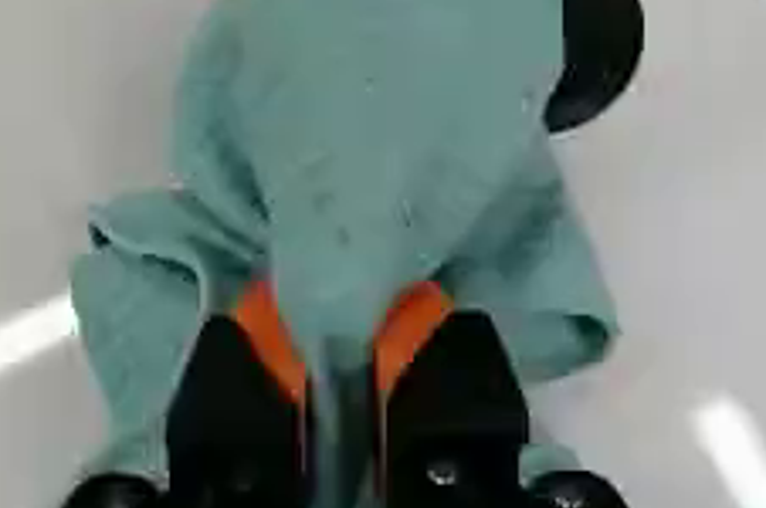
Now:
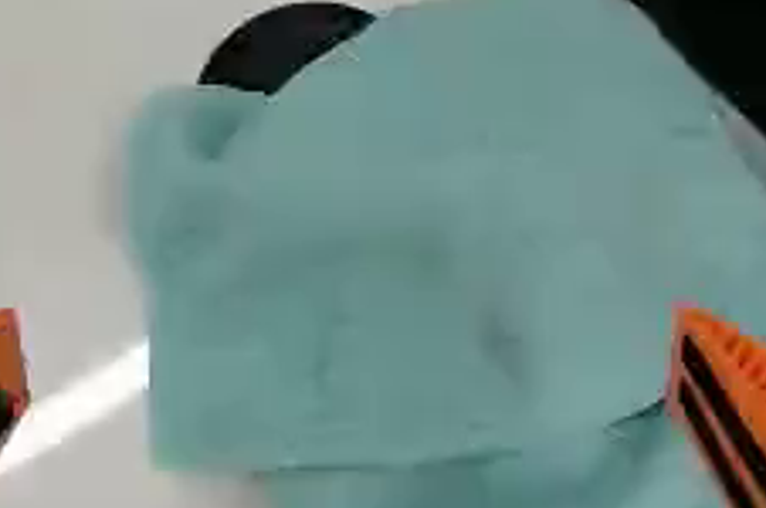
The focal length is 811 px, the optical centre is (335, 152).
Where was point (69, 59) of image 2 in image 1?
out of view
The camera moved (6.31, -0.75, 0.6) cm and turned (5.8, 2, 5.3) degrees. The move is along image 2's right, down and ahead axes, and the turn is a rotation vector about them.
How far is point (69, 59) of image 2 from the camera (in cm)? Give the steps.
Same point in image 1: out of view, so can't triangulate
Depth by eye ~ 30.9 cm
